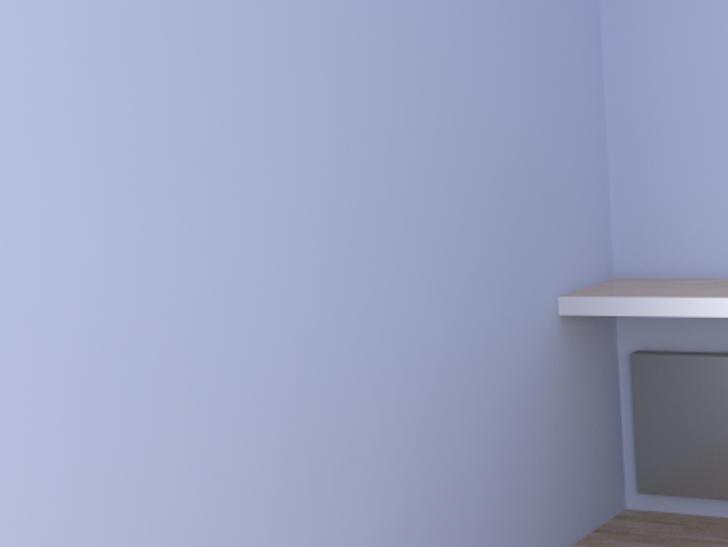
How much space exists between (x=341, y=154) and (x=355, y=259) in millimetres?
272

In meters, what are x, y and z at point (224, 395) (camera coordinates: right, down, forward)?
(-0.31, 0.27, 3.29)

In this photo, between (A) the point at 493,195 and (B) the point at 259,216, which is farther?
(A) the point at 493,195

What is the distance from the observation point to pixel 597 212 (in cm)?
499

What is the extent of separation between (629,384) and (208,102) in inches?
94.6

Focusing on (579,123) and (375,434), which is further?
(579,123)

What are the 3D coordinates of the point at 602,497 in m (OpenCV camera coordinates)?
(0.83, 0.78, 5.02)

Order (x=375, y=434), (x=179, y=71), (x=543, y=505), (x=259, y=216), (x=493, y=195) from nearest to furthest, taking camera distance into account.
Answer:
(x=179, y=71)
(x=259, y=216)
(x=375, y=434)
(x=493, y=195)
(x=543, y=505)

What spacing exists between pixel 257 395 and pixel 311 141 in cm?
64

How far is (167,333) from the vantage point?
3.13 meters

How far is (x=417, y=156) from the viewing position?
3.99 meters

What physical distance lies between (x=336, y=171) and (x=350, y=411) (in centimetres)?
61

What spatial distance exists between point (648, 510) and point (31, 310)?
2964mm

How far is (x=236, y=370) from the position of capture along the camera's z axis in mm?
3324

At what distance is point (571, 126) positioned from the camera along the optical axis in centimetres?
481

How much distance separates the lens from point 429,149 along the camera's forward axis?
404 cm

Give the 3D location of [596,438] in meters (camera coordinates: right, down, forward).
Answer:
(0.80, 0.57, 4.97)

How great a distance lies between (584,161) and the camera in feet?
16.1

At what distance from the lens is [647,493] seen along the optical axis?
5.05 meters

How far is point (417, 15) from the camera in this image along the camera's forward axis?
3.99 m

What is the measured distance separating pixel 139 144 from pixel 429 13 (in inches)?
49.7

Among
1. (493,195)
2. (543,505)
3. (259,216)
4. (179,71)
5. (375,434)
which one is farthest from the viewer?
(543,505)
